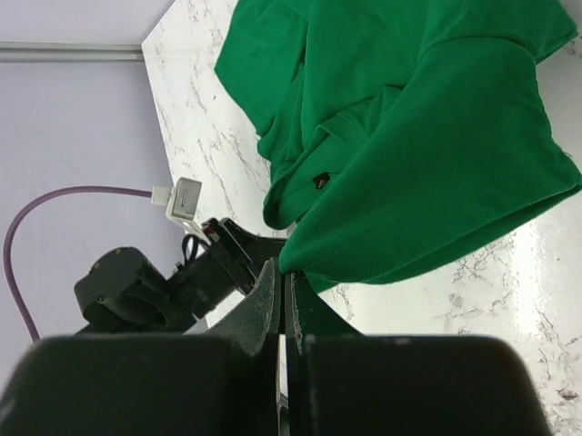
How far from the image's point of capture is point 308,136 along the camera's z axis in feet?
1.162

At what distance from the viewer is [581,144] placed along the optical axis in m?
0.215

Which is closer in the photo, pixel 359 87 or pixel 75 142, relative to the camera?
pixel 359 87

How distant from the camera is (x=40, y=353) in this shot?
0.110 ft

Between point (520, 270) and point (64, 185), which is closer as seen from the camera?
point (520, 270)

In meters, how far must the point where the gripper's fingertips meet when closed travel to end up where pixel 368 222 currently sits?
0.041

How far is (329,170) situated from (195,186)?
14.0 centimetres

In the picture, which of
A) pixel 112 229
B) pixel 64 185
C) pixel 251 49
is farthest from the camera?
pixel 112 229

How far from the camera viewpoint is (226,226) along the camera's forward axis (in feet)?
1.183

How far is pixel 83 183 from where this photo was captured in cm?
75.9

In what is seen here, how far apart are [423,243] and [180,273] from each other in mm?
278

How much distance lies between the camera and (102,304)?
12.16 inches

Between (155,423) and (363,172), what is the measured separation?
0.138 metres

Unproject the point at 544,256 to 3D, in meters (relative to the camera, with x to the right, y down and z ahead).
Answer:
(0.179, 0.026, 0.247)

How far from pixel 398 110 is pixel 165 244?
805mm

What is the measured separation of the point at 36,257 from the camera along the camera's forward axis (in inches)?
28.36

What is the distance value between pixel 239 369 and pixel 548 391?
1.059 ft

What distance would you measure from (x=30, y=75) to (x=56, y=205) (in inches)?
10.19

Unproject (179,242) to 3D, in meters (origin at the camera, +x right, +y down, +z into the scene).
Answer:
(-0.275, 0.058, 0.892)

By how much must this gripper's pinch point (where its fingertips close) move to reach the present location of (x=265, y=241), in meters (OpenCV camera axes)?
(-0.023, 0.003, 0.234)

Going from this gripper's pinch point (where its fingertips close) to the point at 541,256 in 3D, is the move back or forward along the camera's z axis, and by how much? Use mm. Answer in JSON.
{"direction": "forward", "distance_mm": 99}

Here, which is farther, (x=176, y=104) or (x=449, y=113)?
(x=176, y=104)

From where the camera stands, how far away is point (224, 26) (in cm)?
49.0

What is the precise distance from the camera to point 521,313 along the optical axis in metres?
0.269

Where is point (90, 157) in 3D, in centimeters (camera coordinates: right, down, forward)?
(-43.0, -13.3, 76.3)

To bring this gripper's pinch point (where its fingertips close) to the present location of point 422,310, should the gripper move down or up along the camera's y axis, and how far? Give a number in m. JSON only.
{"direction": "down", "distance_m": 0.068}

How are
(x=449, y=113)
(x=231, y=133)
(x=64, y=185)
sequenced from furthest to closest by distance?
(x=64, y=185)
(x=231, y=133)
(x=449, y=113)
